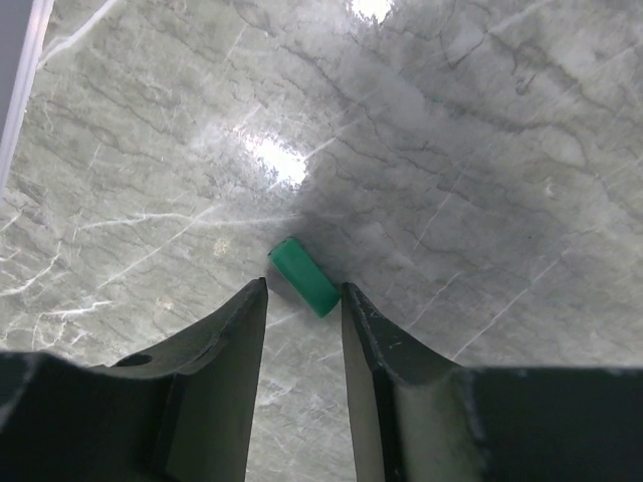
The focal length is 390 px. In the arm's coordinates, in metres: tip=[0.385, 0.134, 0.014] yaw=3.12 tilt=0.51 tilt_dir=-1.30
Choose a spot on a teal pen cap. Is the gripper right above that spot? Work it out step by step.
Teal pen cap: at (303, 276)
Where the gripper would land: (304, 290)
Gap right in the picture ~ 0.000 m
Gap up in the picture ~ 0.006 m
Picture right, in the arm's axes = (cos(yaw), sin(yaw)) = (cos(3.12), sin(3.12)) = (-1.000, 0.022)
Picture up, in the arm's axes = (-sin(yaw), cos(yaw)) = (-0.022, -1.000)
Move = gap right * picture right + gap up * picture up = 0.000 * (-1.000, 0.022) + 0.006 * (-0.022, -1.000) = (0.000, -0.006) m
Goal = tip + move = (0.385, 0.134) + (0.000, -0.006) = (0.385, 0.128) m
Distance to move = sqrt(0.000**2 + (-0.006)**2) = 0.006 m
Lined up (within 0.02 m)? 0.006 < 0.02, so yes
